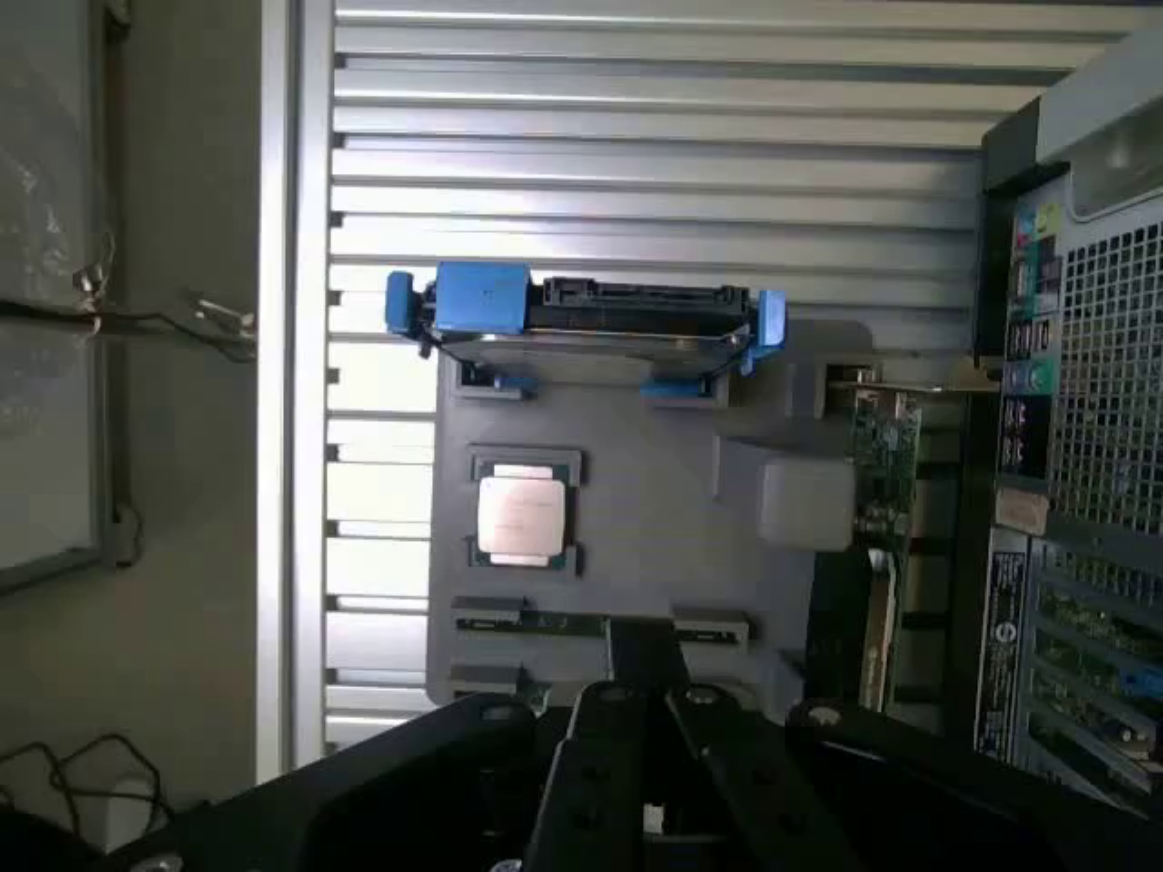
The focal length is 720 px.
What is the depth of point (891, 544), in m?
0.290
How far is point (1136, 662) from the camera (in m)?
0.279
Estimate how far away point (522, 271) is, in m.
0.206
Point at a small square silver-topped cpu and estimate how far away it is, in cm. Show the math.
Position in the image: (518, 509)
Endpoints: (478, 521), (564, 521)
Size in the image = 564 - 478 = 86 px
Physical size ≈ 4.2 cm
Distance = focal length × physical size / size in the image = 720 × 4.2 / 86 = 35.2 cm
